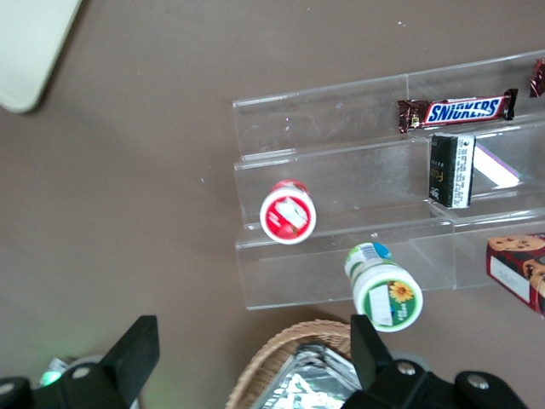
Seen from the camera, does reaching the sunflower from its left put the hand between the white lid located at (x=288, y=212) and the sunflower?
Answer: Yes
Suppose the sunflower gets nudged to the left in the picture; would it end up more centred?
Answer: Yes
